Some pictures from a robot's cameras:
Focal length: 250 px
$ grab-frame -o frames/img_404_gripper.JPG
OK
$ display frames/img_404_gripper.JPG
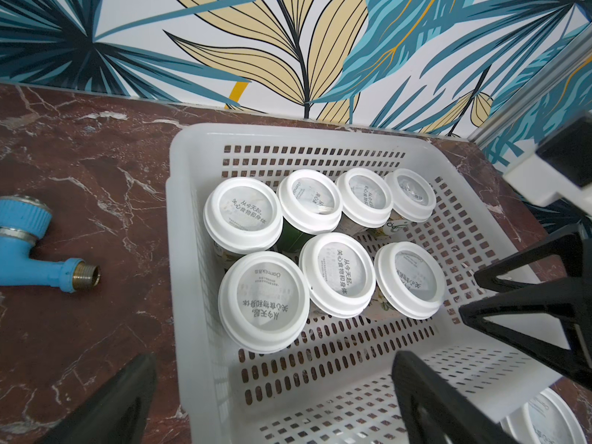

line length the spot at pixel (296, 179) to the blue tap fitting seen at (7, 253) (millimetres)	259
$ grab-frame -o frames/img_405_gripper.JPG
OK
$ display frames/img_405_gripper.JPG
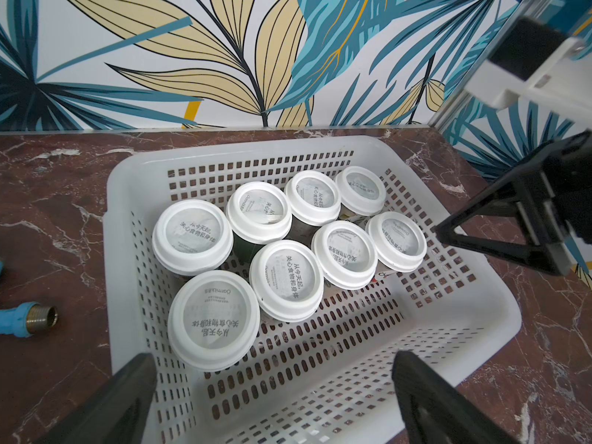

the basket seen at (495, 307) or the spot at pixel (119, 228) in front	spot at pixel (119, 228)
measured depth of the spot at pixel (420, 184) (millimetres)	342
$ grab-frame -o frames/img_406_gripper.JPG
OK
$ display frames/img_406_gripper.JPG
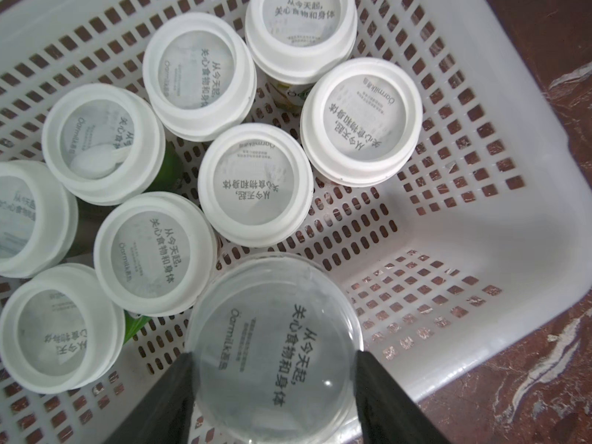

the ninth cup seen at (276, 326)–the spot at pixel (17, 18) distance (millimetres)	209
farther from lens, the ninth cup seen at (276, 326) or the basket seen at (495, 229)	basket
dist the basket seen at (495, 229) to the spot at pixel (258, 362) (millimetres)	159
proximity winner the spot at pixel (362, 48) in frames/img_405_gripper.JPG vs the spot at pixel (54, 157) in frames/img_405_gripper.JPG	spot at pixel (54, 157) in frames/img_405_gripper.JPG
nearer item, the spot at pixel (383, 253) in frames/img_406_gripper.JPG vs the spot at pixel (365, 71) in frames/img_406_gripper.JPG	spot at pixel (365, 71) in frames/img_406_gripper.JPG
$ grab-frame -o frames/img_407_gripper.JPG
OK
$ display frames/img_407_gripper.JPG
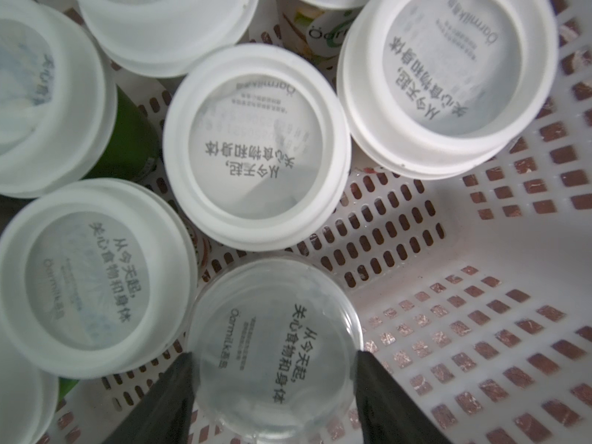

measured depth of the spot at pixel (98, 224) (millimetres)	89
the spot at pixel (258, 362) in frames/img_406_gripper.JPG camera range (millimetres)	93
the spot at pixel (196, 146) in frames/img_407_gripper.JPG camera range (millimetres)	89
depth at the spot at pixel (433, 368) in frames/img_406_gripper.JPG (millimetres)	126
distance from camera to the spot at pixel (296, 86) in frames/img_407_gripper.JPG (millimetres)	87
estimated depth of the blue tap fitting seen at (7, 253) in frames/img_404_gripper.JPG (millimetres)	182
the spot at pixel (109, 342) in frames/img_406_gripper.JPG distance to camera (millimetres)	142
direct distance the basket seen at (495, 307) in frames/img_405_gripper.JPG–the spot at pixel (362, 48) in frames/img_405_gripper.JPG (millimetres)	451
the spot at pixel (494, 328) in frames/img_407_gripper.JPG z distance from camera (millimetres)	122
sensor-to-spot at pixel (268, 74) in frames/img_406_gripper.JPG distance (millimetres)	161
